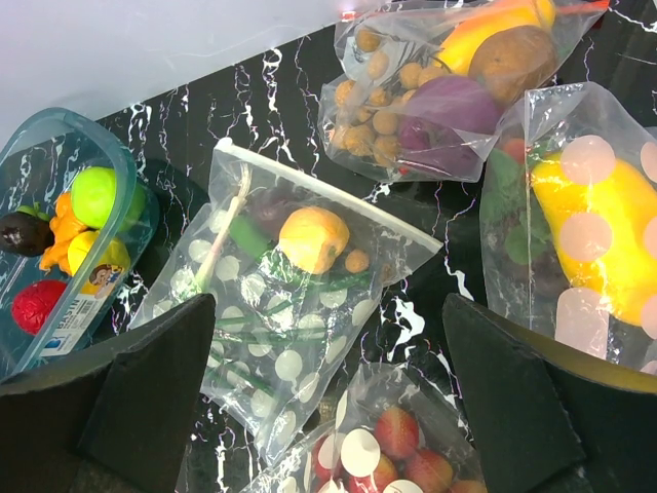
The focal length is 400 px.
> What is the depth value of the surface at (163, 325)?
Estimated at 4.4 inches.
> Say the depth of the surface at (459, 341).
I'd say 5.3 inches.
> At what distance from the camera does the surface at (222, 175) appear?
Estimated at 17.5 inches.
> Please tell me the depth of the surface at (517, 258) as seen from the camera.
Approximately 10.7 inches.
> Along the viewing direction, how far away is the surface at (283, 168)?
The depth is 16.3 inches.
